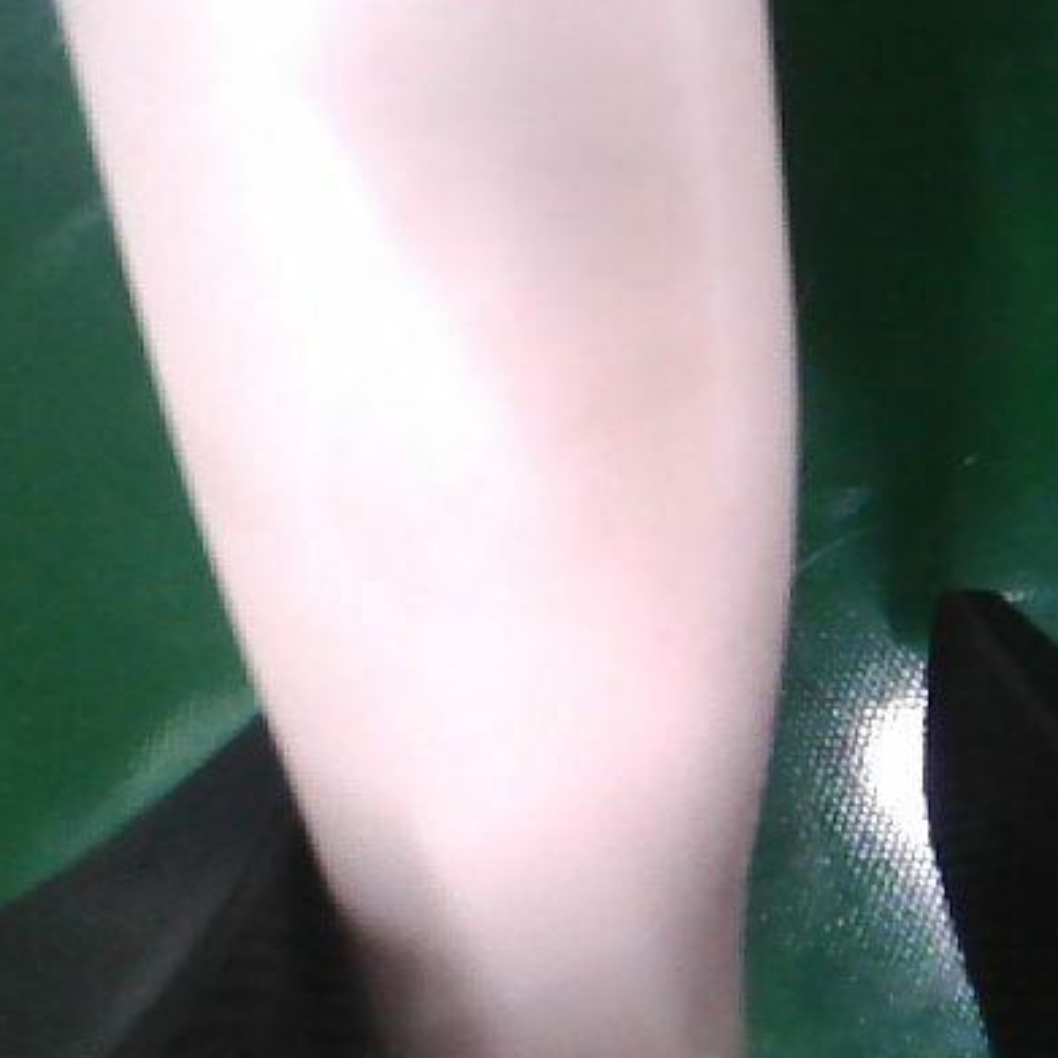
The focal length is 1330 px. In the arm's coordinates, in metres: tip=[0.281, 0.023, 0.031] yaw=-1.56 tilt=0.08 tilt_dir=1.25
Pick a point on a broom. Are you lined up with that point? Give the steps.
Broom: pixel (480, 355)
Spot straight below the gripper: (664, 698)
Gap right in the picture ≈ -0.010 m
Gap up in the picture ≈ 0.044 m
Picture right, in the arm's axes = (cos(yaw), sin(yaw)) = (cos(-1.56), sin(-1.56)) = (0.011, -1.000)
Picture up, in the arm's axes = (-sin(yaw), cos(yaw)) = (1.000, 0.011)
Move = gap right × picture right + gap up × picture up = -0.010 × (0.011, -1.000) + 0.044 × (1.000, 0.011) = (0.044, 0.010) m
New position = tip + move = (0.281, 0.023) + (0.044, 0.010) = (0.325, 0.033) m
Distance to move = √(0.044² + 0.010²) = 0.045 m
Lined up (within 0.02 m)? 0.045 ≥ 0.02, so no
